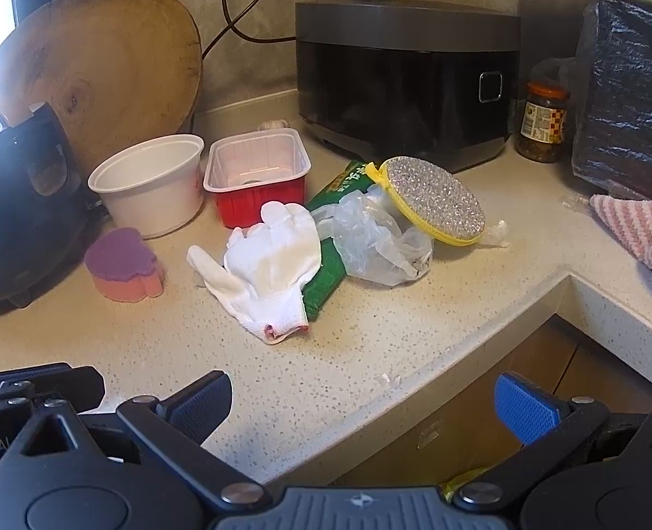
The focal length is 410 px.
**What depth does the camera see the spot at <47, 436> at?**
6.9 centimeters

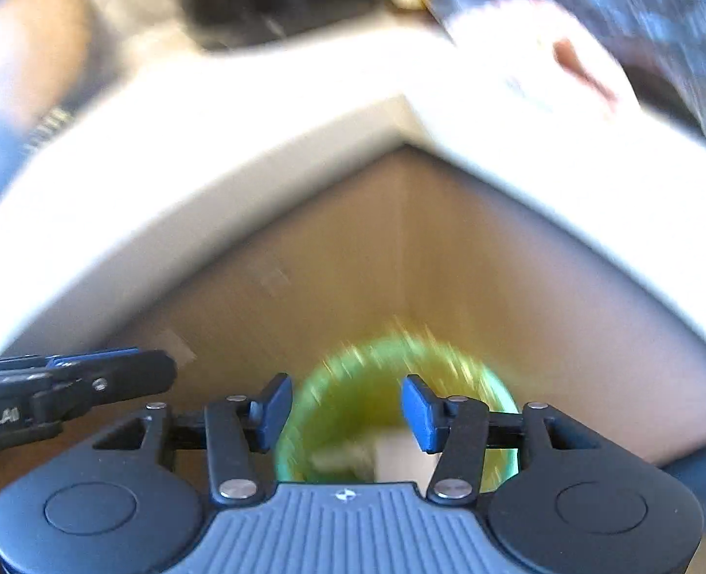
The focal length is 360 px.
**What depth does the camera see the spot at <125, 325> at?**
22.9 centimeters

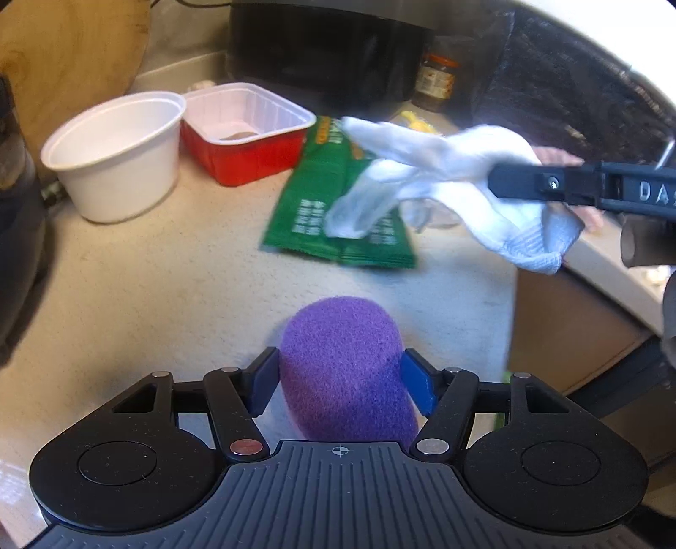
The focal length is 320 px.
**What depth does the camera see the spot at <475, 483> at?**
4.7 centimeters

